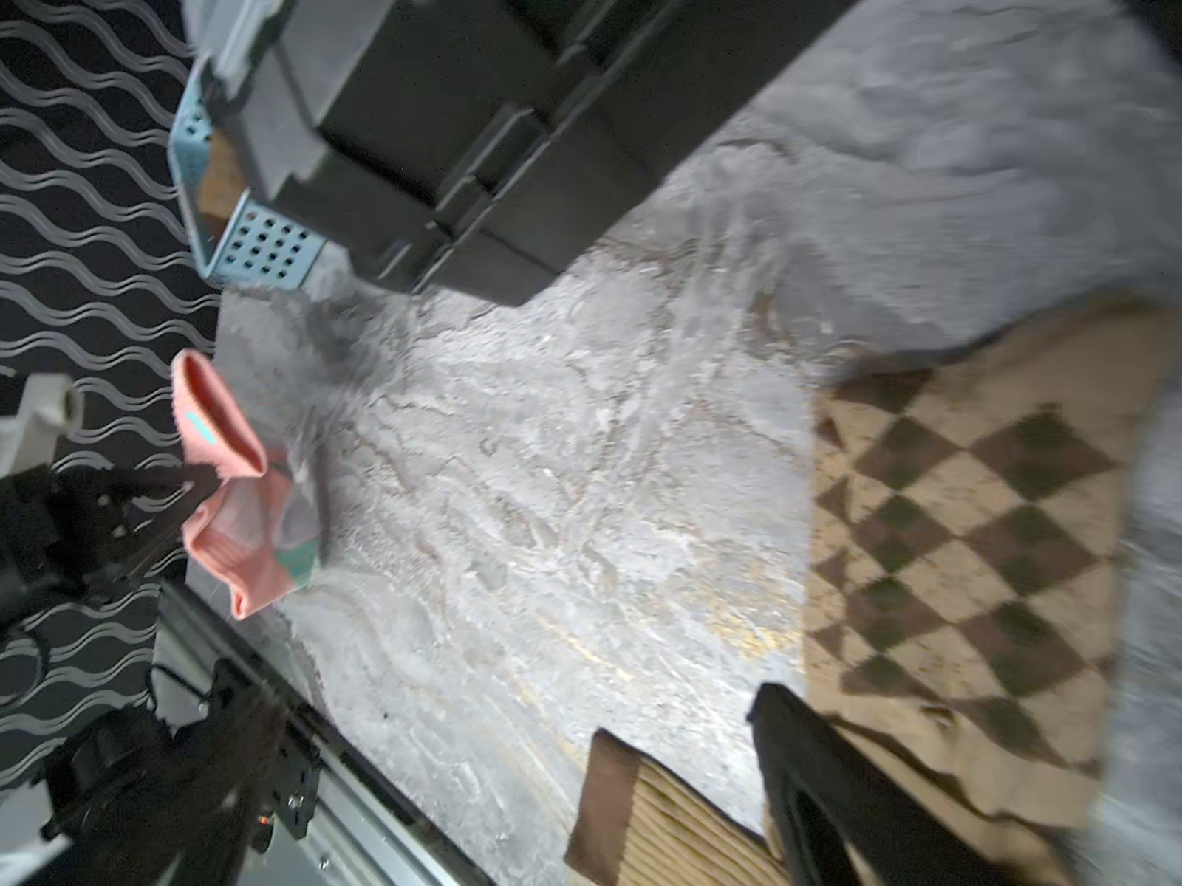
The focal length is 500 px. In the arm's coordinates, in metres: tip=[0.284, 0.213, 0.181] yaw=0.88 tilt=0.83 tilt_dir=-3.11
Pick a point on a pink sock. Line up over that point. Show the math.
Pink sock: pixel (253, 530)
Where the gripper would land: (741, 592)
Offset right in the picture ≈ -0.311 m
Offset up in the picture ≈ 0.018 m
Picture right, in the arm's axes = (cos(yaw), sin(yaw)) = (cos(0.88), sin(0.88)) = (0.637, 0.771)
Picture up, in the arm's axes = (-sin(yaw), cos(yaw)) = (-0.771, 0.637)
Move = offset right × picture right + offset up × picture up = -0.311 × (0.637, 0.771) + 0.018 × (-0.771, 0.637) = (-0.212, -0.228) m
New position = tip + move = (0.284, 0.213) + (-0.212, -0.228) = (0.072, -0.015) m
Distance to move = √((-0.212)² + (-0.228)²) = 0.311 m
Lined up already (within 0.02 m)? 0.311 ≥ 0.02, so no
